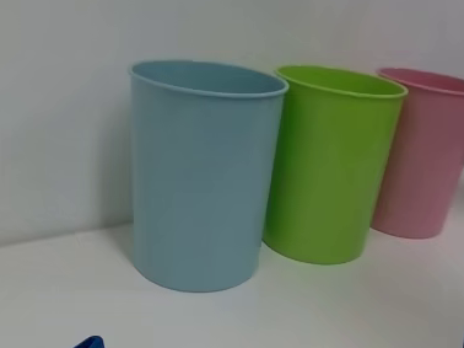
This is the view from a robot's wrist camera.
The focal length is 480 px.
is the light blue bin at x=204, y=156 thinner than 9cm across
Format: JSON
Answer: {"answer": false}
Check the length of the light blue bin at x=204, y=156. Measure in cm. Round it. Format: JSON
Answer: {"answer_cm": 26}
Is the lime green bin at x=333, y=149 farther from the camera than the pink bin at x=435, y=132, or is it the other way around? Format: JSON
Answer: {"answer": "pink bin"}
